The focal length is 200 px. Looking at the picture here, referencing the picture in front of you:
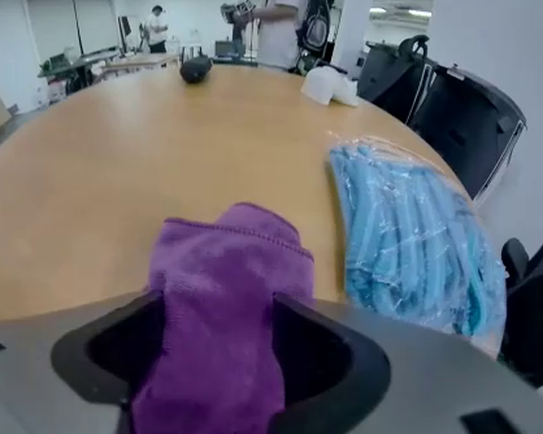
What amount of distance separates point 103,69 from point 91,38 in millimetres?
3274

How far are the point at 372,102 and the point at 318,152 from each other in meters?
1.039

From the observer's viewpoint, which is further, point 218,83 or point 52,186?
point 218,83

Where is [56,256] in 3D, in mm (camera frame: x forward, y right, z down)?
(100, -172, 39)

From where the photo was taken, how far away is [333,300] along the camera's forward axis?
14.8 centimetres

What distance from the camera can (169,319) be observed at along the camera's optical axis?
0.275 feet

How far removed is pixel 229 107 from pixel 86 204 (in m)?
0.294

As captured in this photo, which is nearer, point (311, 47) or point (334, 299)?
point (334, 299)

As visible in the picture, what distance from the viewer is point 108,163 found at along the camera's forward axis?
0.177 m

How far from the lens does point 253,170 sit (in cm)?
21.9

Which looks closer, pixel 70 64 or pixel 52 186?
pixel 52 186

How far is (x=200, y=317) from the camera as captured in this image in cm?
9.0

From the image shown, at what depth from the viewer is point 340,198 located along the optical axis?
0.666ft

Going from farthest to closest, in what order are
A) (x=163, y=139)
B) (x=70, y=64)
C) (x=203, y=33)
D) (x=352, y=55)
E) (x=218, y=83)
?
(x=203, y=33) → (x=352, y=55) → (x=70, y=64) → (x=218, y=83) → (x=163, y=139)

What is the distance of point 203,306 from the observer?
0.091 m

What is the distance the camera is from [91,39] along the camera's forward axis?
247.4 cm

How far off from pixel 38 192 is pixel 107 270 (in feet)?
0.509

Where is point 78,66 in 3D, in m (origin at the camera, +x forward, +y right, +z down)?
(0.744, -1.358, -1.129)

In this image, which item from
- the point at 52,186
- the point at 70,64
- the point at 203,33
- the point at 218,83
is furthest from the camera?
the point at 203,33

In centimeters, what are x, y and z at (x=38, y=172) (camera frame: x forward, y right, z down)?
(13.7, -29.8, -5.3)

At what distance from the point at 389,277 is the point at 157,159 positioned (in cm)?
25.3

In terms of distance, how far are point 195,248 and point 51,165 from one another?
0.261 metres

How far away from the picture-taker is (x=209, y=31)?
437.0cm
